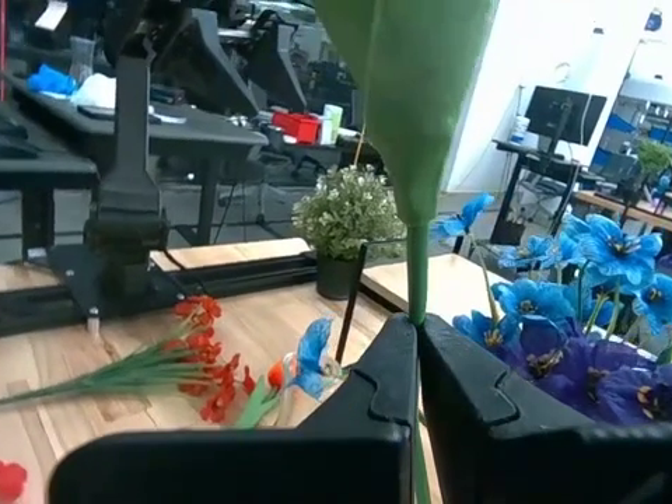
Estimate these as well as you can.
I'd like the distance from the camera to the green leaf at (406, 70).
1: 1.5 cm
2: 2.6 cm
3: 8.6 cm
4: 4.8 cm
=> 3
I'd like the distance from the camera to the surface at (46, 97).
1: 110.4 cm
2: 415.3 cm
3: 805.5 cm
4: 214.1 cm
=> 1
I'd like the distance from the camera to the surface at (591, 21).
1: 490.5 cm
2: 1010.3 cm
=> 1
